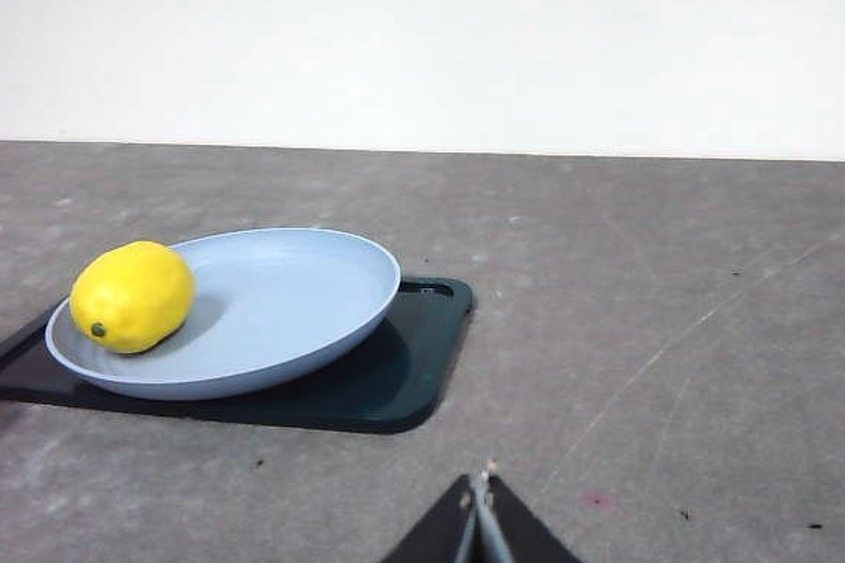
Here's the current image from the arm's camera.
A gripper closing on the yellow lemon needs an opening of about 6.7 centimetres.
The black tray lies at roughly 36.3 centimetres from the camera.
